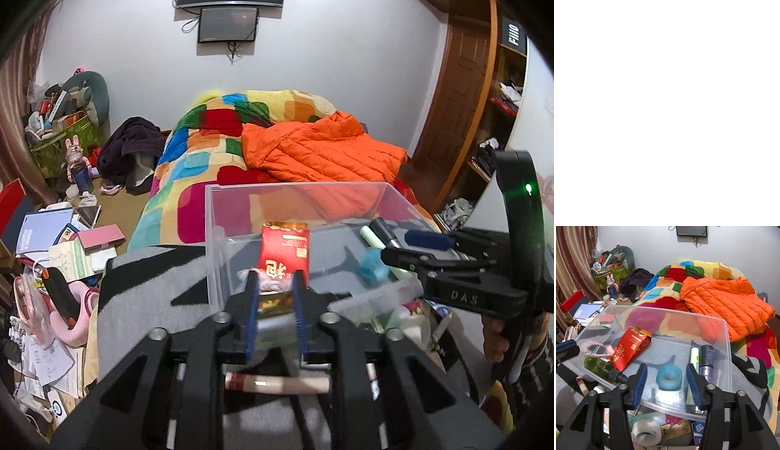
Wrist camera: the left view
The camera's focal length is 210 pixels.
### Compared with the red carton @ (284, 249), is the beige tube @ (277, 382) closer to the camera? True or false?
true

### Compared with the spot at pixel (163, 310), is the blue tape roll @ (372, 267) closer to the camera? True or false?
false

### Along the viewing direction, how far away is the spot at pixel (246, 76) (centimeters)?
~130.3 centimeters

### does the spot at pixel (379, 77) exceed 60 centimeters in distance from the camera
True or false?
true

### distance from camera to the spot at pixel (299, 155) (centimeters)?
~53.5 centimeters

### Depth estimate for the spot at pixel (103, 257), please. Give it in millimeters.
~452 millimeters

